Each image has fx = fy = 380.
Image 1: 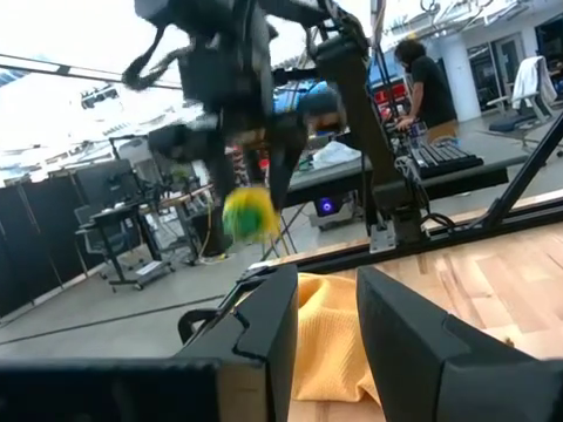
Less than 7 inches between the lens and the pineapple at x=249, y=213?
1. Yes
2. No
2.
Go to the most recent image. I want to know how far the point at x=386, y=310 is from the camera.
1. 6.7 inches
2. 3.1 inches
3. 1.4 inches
2.
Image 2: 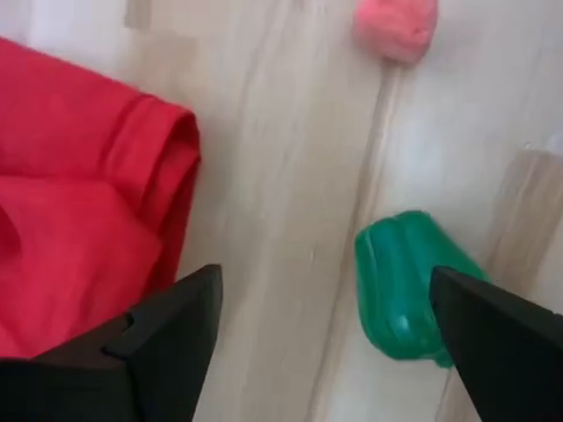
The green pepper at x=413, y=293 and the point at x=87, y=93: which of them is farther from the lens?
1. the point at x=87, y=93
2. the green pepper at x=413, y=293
1.
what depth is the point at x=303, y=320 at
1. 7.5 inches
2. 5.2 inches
1.
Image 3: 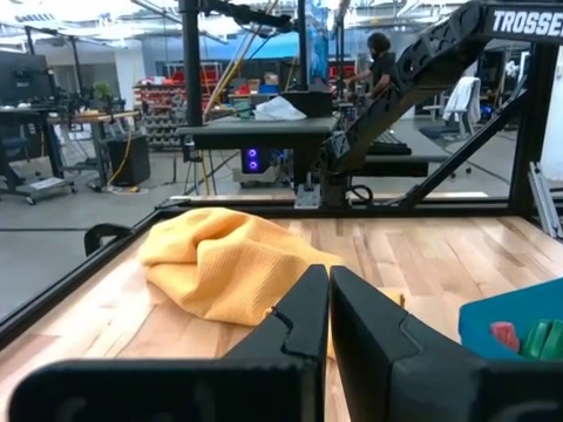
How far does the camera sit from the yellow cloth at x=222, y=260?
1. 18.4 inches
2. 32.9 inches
1.
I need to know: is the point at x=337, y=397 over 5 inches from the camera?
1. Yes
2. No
1.
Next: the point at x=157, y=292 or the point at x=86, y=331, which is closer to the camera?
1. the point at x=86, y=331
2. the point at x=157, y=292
1.
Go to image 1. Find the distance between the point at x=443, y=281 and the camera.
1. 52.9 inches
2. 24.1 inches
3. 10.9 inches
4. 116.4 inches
2.
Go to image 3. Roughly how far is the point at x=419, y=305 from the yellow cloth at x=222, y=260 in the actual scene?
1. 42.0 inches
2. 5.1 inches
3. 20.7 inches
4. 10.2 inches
4.
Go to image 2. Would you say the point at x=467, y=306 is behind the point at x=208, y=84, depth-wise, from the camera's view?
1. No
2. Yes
1.
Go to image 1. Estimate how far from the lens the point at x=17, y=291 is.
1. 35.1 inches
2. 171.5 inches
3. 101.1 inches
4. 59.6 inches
2.
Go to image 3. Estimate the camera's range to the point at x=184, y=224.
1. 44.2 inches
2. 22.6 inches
2.
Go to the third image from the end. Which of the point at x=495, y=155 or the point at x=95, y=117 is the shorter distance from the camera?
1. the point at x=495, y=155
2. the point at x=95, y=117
1.
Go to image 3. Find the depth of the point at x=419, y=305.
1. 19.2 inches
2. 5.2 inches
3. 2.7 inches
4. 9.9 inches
1.
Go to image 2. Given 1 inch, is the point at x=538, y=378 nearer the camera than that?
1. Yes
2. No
2.
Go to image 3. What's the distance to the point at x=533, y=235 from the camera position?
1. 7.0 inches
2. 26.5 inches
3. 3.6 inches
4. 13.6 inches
2.
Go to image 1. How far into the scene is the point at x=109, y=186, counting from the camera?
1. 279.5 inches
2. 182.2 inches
2.
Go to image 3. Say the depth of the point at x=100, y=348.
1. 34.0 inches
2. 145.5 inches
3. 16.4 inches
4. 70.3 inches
3.
